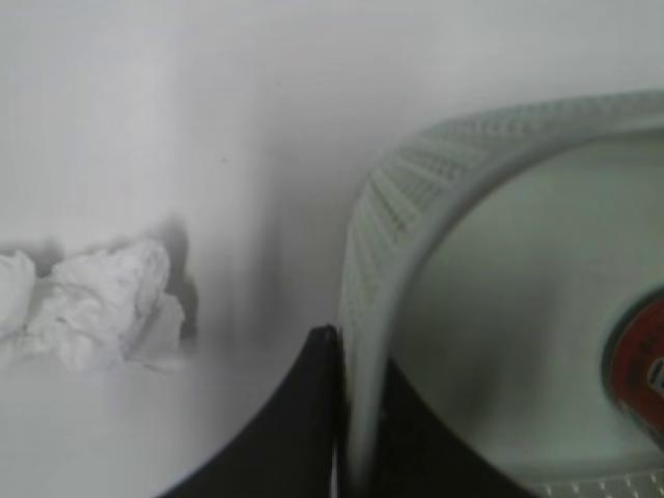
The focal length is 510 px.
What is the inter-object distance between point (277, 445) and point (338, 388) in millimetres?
33

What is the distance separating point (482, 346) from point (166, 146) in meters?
0.13

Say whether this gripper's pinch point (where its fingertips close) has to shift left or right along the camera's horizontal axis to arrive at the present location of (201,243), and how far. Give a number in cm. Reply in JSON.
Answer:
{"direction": "left", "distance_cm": 5.0}

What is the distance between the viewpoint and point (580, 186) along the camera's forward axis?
160 mm

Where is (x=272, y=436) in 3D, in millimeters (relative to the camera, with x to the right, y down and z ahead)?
(-9, 30, 75)

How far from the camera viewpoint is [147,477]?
19.2cm

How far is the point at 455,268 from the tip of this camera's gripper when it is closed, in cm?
5.9

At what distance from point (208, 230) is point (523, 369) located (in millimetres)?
120

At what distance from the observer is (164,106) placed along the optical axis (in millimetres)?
170

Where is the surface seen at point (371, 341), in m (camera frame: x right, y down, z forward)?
(0.008, 0.023, 0.107)

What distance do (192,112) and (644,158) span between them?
145 mm

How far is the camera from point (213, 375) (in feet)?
0.62

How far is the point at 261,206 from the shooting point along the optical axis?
7.18 inches

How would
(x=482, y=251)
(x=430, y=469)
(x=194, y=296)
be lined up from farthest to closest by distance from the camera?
(x=194, y=296)
(x=482, y=251)
(x=430, y=469)

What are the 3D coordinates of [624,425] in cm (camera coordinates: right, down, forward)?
(10.5, 7.0, 18.7)

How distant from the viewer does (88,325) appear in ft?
0.53

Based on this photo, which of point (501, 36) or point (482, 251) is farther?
point (501, 36)

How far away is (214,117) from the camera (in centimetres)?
17.4

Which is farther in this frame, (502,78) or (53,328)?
(502,78)

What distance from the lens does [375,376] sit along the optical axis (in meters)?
0.09

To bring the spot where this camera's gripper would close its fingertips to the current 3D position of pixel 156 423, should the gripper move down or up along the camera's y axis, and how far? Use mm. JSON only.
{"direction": "down", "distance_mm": 37}

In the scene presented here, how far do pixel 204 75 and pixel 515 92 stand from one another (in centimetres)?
11.3

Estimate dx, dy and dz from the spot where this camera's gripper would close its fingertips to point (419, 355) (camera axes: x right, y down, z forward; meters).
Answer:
(0.025, 0.007, 0.047)

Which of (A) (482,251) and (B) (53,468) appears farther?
(B) (53,468)

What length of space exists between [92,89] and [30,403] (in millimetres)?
110

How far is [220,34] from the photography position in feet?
0.56

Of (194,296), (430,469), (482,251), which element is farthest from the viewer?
(194,296)
